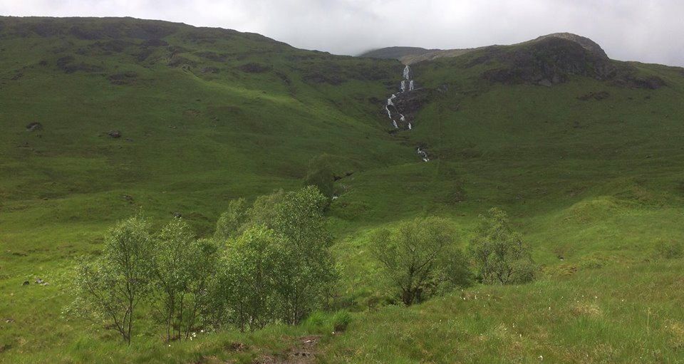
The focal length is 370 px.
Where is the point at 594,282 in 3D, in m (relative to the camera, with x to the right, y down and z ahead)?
(14.95, 5.94, 21.66)

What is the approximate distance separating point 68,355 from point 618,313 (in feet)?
68.3

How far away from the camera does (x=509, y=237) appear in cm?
4638

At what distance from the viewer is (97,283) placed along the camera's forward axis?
30.8 metres

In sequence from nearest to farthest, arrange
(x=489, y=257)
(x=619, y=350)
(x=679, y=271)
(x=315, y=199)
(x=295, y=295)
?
(x=619, y=350) → (x=679, y=271) → (x=295, y=295) → (x=315, y=199) → (x=489, y=257)

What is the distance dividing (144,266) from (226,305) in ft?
26.5

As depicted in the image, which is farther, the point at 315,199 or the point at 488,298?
the point at 315,199

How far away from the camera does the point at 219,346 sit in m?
14.6

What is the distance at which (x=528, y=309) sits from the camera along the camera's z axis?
56.6 ft

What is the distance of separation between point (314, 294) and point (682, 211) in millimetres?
80616

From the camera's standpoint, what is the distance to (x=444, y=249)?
44.1 m

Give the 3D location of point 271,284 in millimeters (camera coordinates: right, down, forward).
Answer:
(-5315, 7692, 27438)

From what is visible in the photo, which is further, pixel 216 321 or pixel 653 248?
pixel 653 248

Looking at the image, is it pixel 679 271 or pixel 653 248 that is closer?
pixel 679 271

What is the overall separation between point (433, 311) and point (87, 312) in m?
31.4

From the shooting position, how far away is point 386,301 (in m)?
46.2

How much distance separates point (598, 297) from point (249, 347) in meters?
16.8

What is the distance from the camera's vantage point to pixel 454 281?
4403 cm

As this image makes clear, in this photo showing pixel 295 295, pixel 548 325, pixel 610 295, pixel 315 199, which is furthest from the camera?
pixel 315 199

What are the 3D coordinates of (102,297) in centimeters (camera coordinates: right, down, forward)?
(-2071, 1000, 3170)

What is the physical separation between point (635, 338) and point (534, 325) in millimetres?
3339

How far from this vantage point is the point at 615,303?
16.5 m

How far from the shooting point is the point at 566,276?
27.9m
